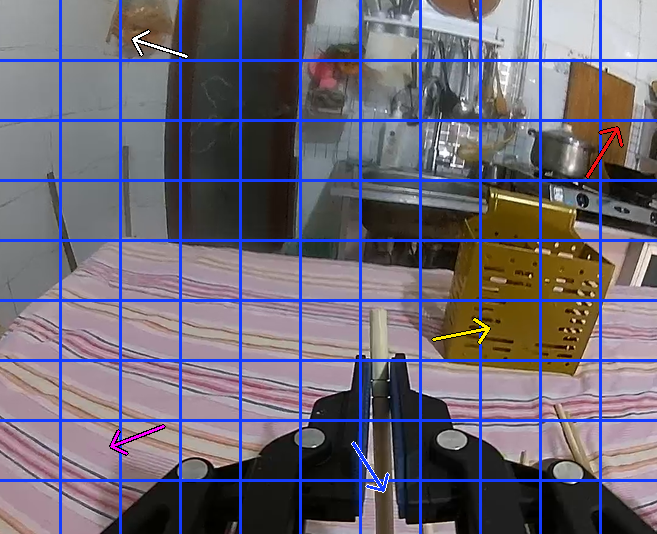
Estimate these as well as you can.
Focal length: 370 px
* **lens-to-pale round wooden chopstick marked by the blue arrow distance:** 3.9 inches
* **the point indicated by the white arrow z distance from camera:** 50.3 inches
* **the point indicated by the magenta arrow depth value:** 8.6 inches
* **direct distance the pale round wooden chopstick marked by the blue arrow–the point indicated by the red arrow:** 80.8 inches
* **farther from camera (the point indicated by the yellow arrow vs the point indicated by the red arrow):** the point indicated by the red arrow
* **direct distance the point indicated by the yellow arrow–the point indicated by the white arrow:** 69.5 inches
